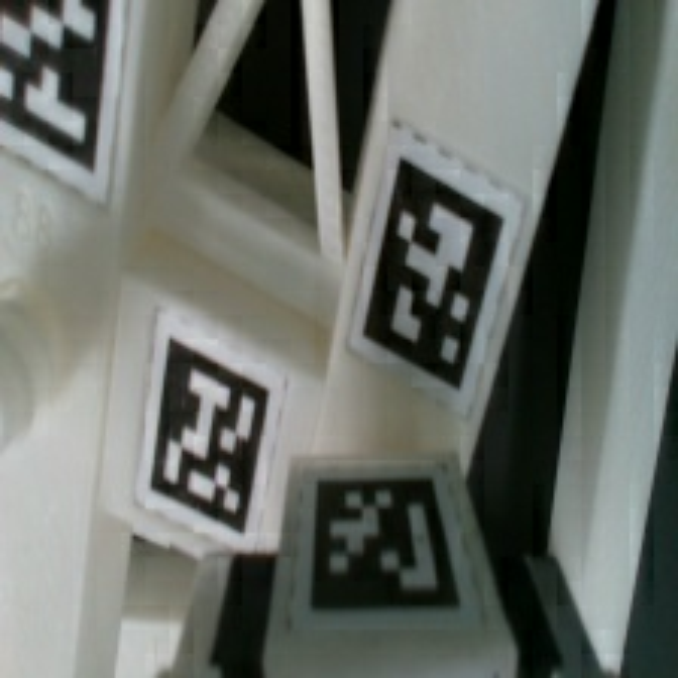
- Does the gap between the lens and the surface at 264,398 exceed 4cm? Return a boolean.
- True
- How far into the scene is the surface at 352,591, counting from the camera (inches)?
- Approx. 2.4in.
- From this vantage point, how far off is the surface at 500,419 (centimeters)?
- Approx. 20.1cm.
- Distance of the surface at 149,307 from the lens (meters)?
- Approx. 0.091m.
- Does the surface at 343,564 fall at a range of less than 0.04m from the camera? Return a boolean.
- False
